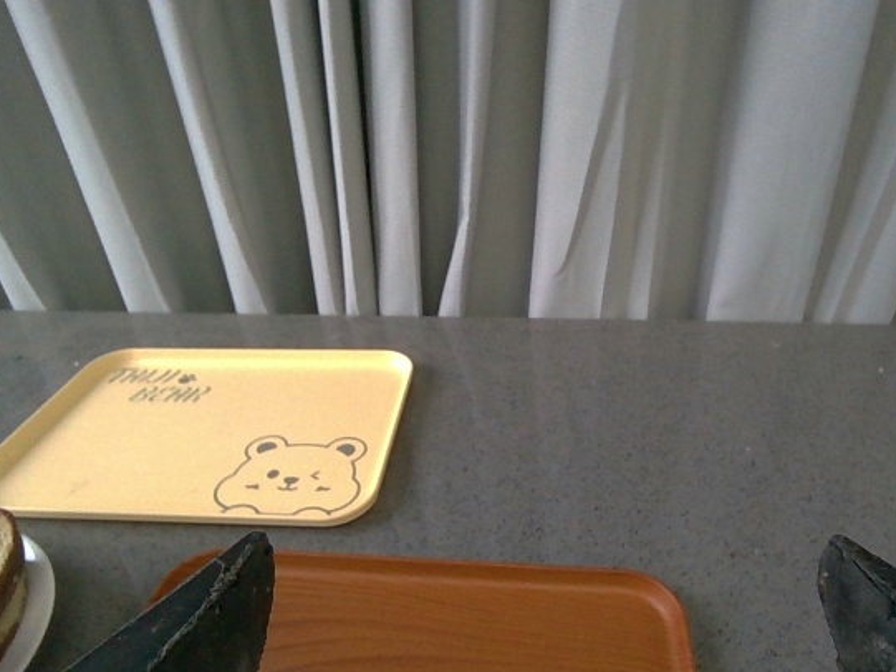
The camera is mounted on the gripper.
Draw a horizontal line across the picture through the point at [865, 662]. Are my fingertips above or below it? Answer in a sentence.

In the picture, the fingertips are above the point at [865, 662].

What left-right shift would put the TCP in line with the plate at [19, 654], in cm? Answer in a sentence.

Compared with the fingertips, the plate at [19, 654] sits off to the side by 25 cm to the left.

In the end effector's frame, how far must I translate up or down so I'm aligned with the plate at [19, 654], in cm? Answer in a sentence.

The up/down offset of the plate at [19, 654] from the tool axis, in the end effector's frame, is 21 cm down.

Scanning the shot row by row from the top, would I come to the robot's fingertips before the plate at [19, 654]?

Yes.

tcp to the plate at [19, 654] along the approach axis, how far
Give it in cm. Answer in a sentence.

The axial distance from the jaws to the plate at [19, 654] is 15 cm.

